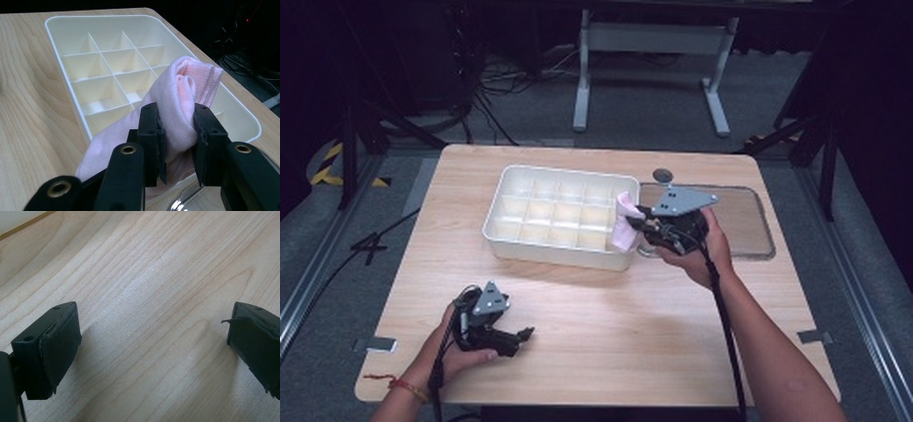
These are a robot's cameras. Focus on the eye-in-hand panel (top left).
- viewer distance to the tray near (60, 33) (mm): 311
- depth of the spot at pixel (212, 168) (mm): 72
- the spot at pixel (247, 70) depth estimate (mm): 1462
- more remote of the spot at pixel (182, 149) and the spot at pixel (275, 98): spot at pixel (275, 98)
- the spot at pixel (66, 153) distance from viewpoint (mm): 243
